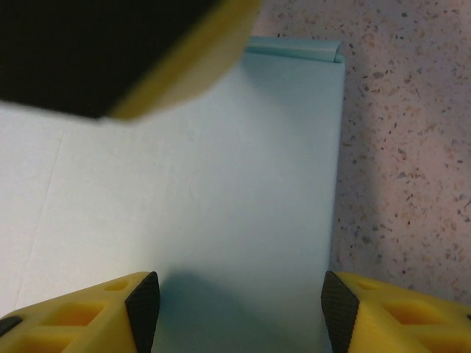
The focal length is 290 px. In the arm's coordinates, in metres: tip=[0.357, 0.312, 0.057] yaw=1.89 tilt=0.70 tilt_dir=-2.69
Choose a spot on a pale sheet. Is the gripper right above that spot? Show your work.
Pale sheet: pixel (207, 191)
Where the gripper would land: (243, 283)
Offset right in the picture ≈ -0.013 m
Offset up in the picture ≈ 0.033 m
Picture right, in the arm's axes = (cos(yaw), sin(yaw)) = (cos(1.89), sin(1.89)) = (-0.314, 0.949)
Picture up, in the arm's axes = (-sin(yaw), cos(yaw)) = (-0.949, -0.314)
Move = offset right * picture right + offset up * picture up = -0.013 * (-0.314, 0.949) + 0.033 * (-0.949, -0.314) = (-0.027, -0.023) m
New position = tip + move = (0.357, 0.312) + (-0.027, -0.023) = (0.330, 0.289) m
Length of the move = sqrt((-0.027)^2 + (-0.023)^2) = 0.035 m
Lined up (within 0.02 m)? 0.035 >= 0.02, so no
